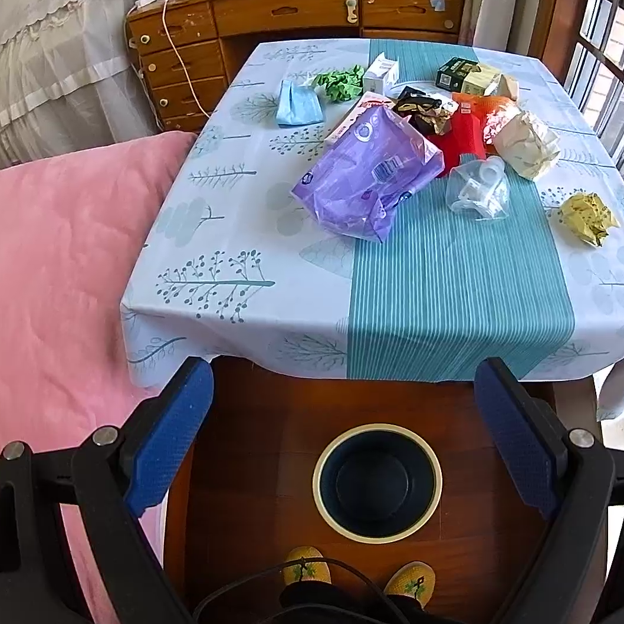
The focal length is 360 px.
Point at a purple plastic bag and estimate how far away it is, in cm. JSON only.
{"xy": [368, 178], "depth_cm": 36.5}
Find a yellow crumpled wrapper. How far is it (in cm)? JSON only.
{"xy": [586, 216], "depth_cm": 34.2}
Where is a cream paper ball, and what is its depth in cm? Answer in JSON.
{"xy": [527, 143], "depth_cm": 39.3}
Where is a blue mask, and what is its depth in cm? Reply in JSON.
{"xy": [297, 104], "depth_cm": 49.0}
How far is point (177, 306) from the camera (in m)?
0.335
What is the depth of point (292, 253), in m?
0.366
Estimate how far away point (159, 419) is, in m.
0.080
